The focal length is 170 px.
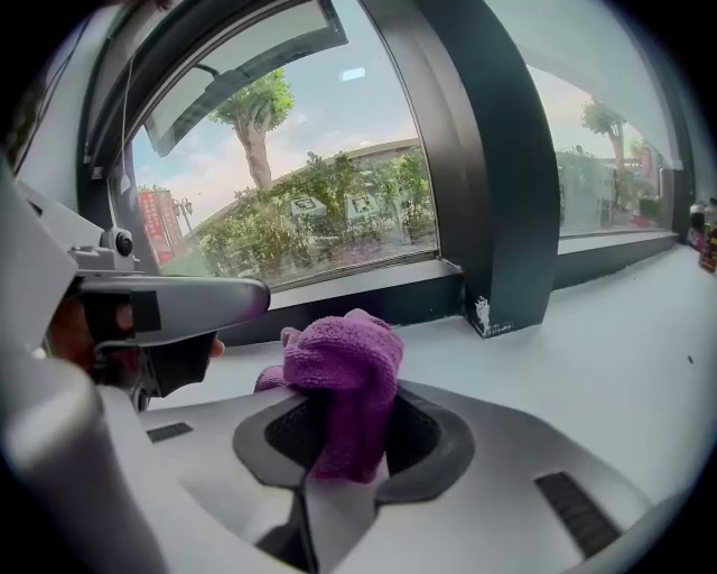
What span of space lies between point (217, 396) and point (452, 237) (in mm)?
322

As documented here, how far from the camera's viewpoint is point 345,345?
0.08 metres

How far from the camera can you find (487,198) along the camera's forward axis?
0.09 metres

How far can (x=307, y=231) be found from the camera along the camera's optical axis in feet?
0.79

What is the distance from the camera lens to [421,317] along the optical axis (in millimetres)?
177

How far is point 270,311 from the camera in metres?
0.19

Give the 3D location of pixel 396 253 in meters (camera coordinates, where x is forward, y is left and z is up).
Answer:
(0.240, -0.054, 0.058)

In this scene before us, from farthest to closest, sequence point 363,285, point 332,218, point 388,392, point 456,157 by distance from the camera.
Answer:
point 332,218 → point 363,285 → point 456,157 → point 388,392

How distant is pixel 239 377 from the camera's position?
169 millimetres

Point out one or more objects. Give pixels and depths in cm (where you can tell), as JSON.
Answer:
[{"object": "cloth", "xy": [342, 360], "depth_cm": 7.5}, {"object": "dark upright post", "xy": [504, 169]}]

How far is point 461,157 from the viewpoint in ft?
0.33

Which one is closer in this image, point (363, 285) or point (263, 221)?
point (363, 285)

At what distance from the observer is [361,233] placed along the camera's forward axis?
23.5 centimetres

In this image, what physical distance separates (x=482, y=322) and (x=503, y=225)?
8.3 centimetres

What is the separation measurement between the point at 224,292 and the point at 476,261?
0.18m

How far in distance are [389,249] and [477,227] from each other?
0.14 metres

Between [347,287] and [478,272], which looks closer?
[478,272]

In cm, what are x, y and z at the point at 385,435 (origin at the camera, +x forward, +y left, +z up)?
(7.8, -1.5, -7.9)
